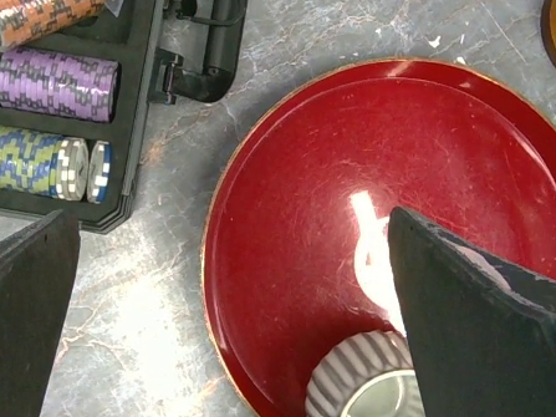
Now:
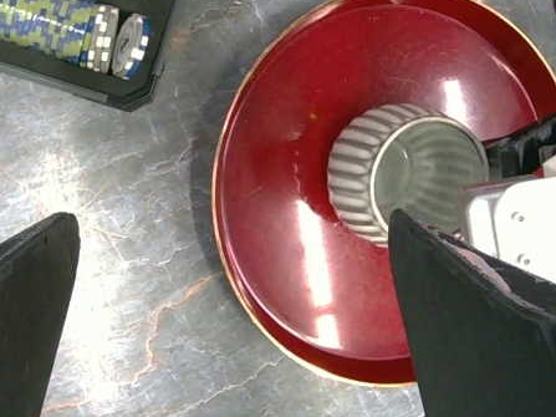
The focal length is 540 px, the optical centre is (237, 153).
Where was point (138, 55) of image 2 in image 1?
[102, 182]
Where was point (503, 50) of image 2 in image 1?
[493, 104]
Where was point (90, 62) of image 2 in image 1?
[60, 194]
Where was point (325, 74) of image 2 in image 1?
[305, 159]
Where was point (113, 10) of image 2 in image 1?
[77, 142]
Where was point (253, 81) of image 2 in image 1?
[231, 179]
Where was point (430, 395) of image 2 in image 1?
on the gripper
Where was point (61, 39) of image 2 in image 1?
[29, 178]
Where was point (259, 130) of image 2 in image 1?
[246, 225]
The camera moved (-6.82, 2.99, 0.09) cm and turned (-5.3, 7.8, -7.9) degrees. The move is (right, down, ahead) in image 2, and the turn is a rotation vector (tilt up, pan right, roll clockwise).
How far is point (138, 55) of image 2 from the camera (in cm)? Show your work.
Same point in image 1: (102, 182)
Lens distortion: small
Corrected for the turn = (102, 182) rotated by (5.3, -7.8, 7.9) degrees = (21, 107)
Parallax in x = 21 - 138 = -117 px
Pixels from centre = 21 - 237 = -216 px
Depth = (focal length * move right - pixels from centre * move ahead) / parallax = (540 * (-6.82) - (-216) * 0.09) / (-117) = (-3682.8 - (-19.44)) / (-117) = -3663.36 / (-117) = 31.3 cm
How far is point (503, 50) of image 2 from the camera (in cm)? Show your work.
Same point in image 1: (493, 104)
Lens distortion: small
Corrected for the turn = (493, 104) rotated by (5.3, -7.8, 7.9) degrees = (417, 87)
Parallax in x = 417 - 503 = -86 px
Pixels from centre = 417 - 237 = 180 px
Depth = (focal length * move right - pixels from centre * move ahead) / parallax = (540 * (-6.82) - 180 * 0.09) / (-86) = (-3682.8 - 16.2) / (-86) = -3699 / (-86) = 43.0 cm
